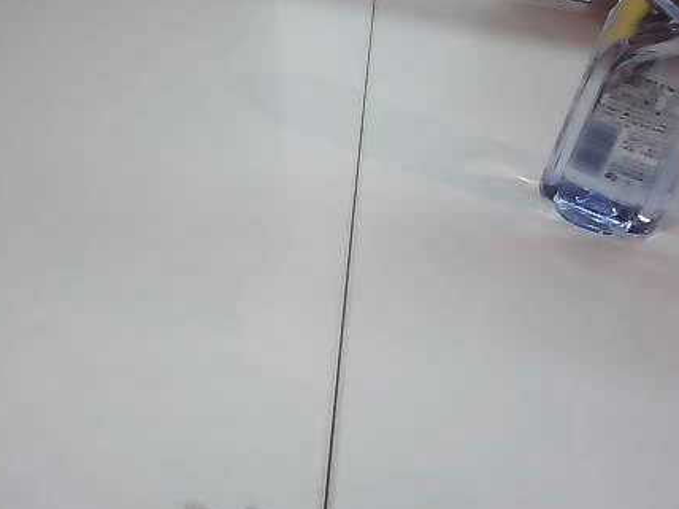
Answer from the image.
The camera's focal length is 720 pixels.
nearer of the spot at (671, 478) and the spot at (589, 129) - The spot at (671, 478).
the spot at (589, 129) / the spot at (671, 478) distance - 17.2 cm.
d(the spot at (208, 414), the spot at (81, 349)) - 5.3 cm.
